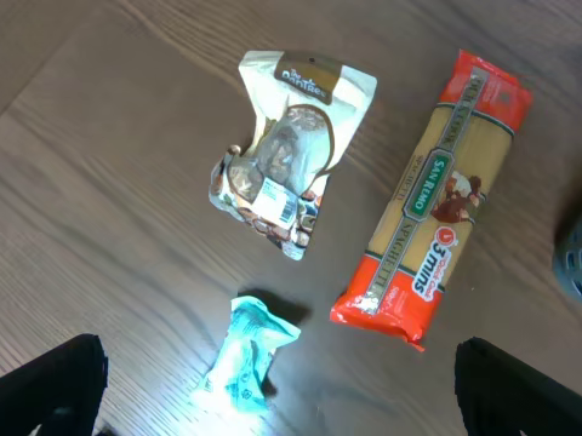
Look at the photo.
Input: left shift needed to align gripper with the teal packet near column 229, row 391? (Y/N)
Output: Y
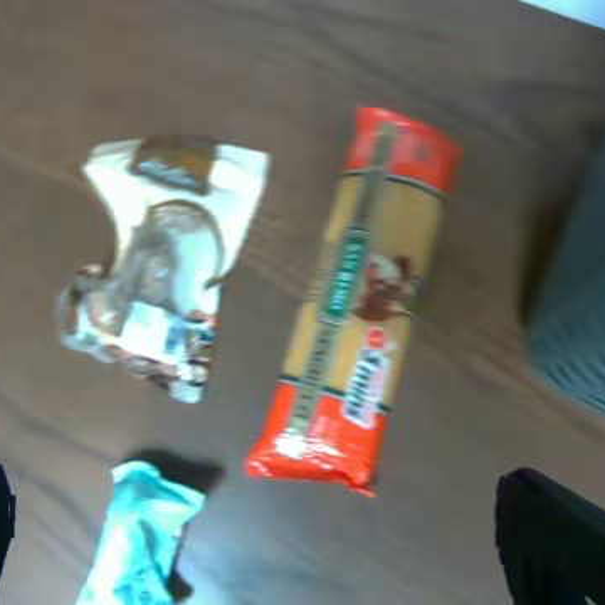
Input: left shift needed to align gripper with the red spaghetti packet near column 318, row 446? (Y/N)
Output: N
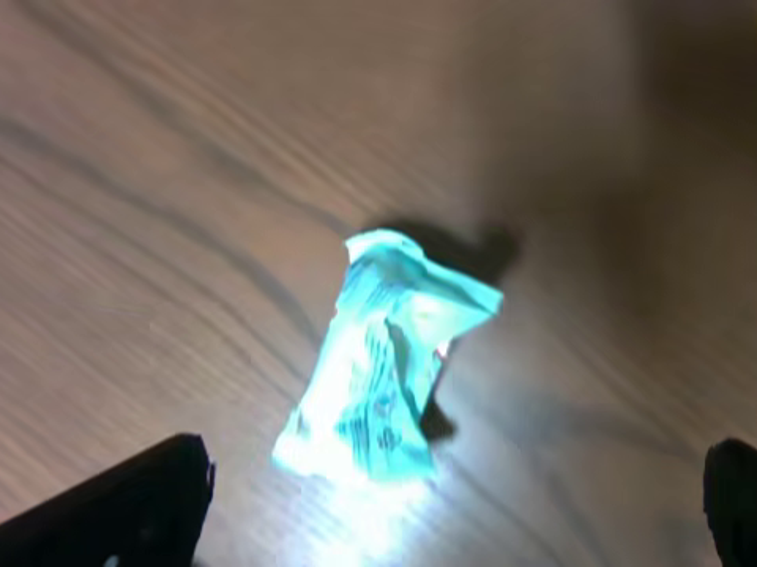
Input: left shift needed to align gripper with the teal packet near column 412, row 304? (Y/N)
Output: Y
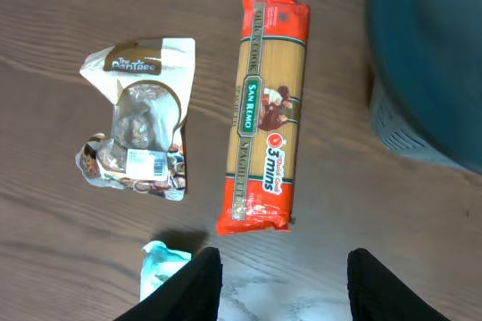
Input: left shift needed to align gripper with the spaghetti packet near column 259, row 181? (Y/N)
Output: Y
